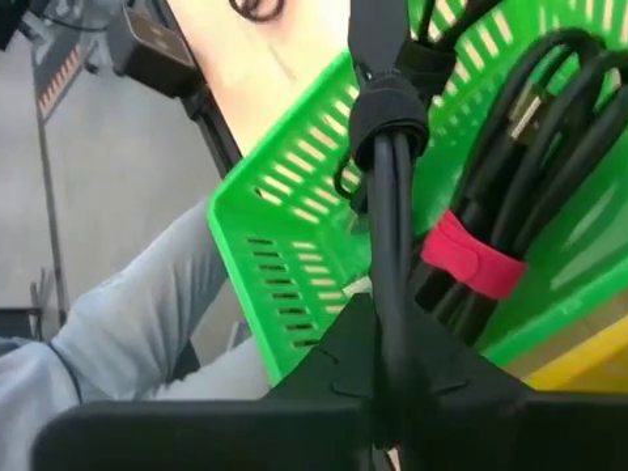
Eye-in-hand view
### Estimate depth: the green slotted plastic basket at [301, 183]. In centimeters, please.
About 18.2 centimeters.

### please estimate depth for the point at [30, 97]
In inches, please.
I'd estimate 125.0 inches.

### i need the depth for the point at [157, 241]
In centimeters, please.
It's roughly 75.3 centimeters from the lens.

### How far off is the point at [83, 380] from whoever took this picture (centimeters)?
Estimated at 68.1 centimeters.

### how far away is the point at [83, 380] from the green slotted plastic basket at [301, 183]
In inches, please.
About 26.1 inches.

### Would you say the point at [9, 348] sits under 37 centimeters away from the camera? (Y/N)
N

